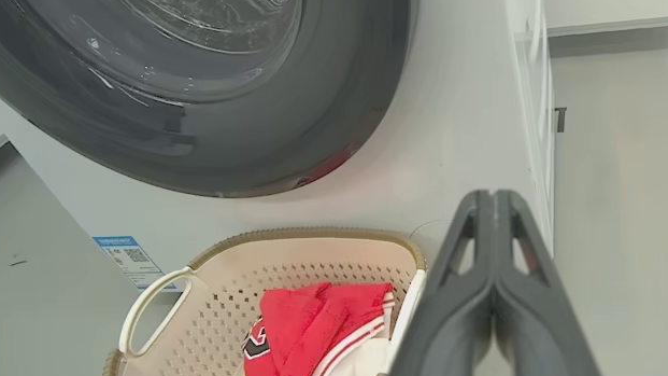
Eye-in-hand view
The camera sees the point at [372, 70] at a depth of 17 inches.
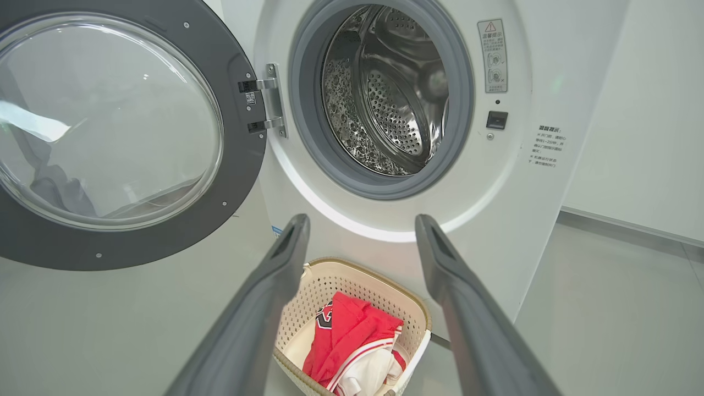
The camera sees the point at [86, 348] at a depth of 22 inches.
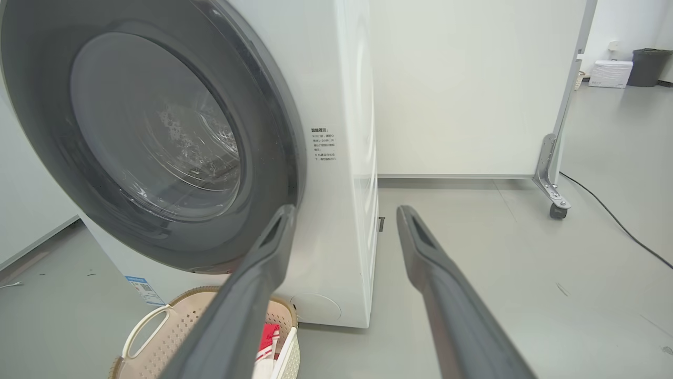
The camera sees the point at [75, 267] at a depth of 34 inches.
